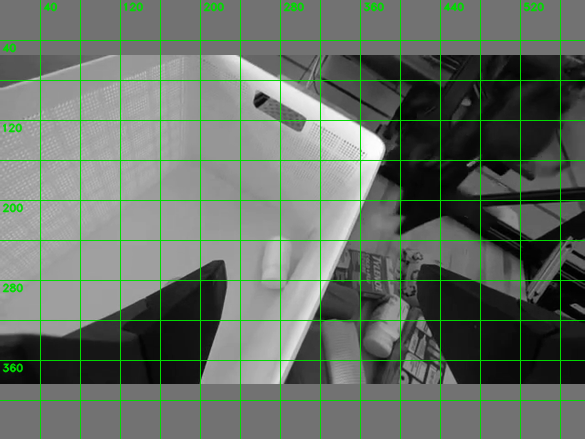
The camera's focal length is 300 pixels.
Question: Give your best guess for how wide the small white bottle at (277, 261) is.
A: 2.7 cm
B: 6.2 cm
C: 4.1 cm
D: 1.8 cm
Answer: C

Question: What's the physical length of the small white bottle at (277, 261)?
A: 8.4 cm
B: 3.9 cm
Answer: A

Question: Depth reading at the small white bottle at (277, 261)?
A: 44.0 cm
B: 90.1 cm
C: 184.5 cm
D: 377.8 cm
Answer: A

